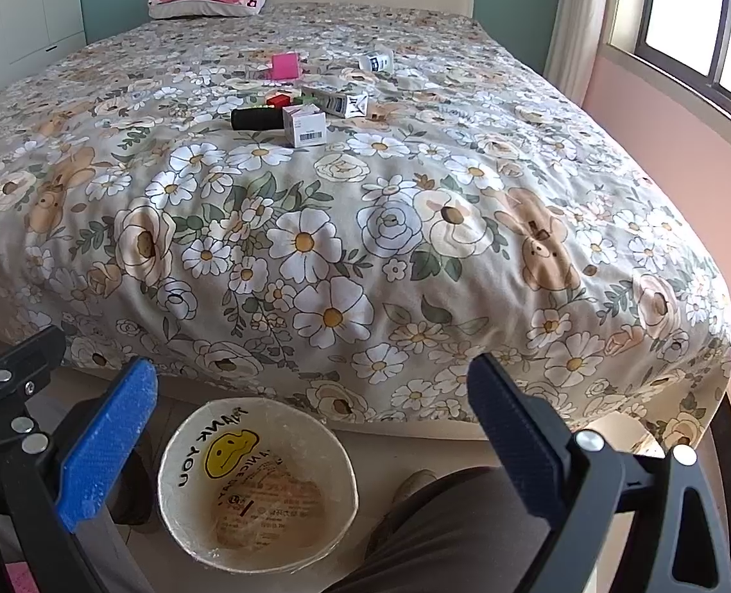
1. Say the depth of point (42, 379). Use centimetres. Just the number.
10.3
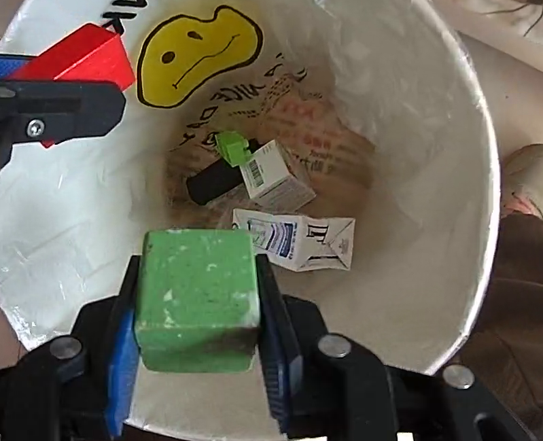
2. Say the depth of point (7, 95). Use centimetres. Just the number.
8.1
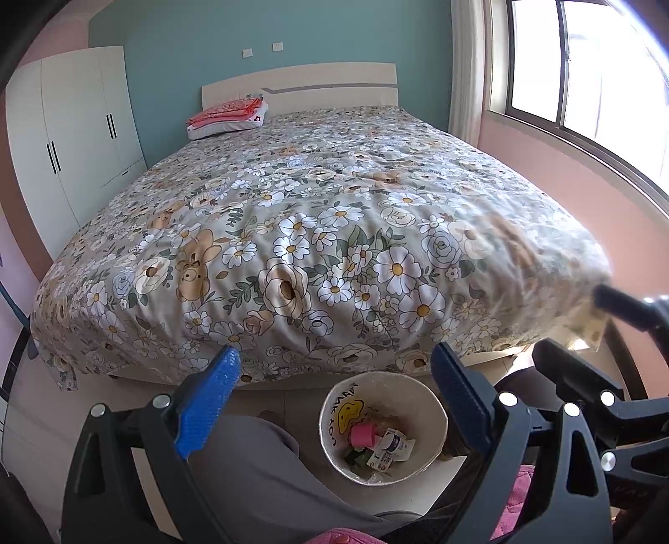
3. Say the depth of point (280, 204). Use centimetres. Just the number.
54.6
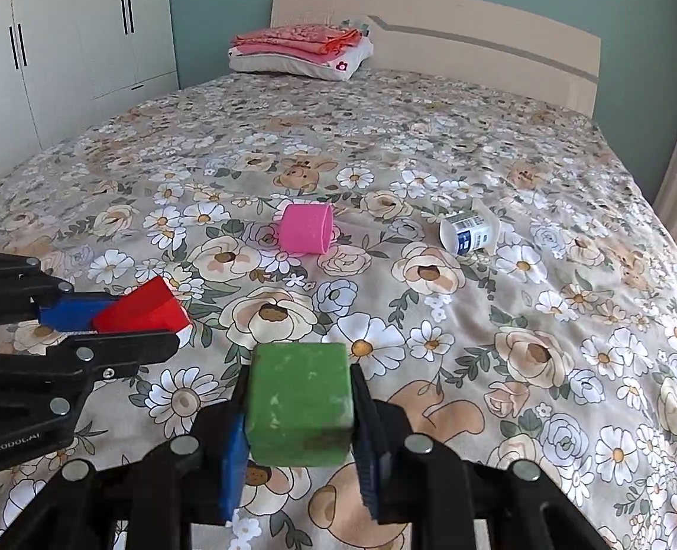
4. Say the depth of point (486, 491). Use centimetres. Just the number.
6.5
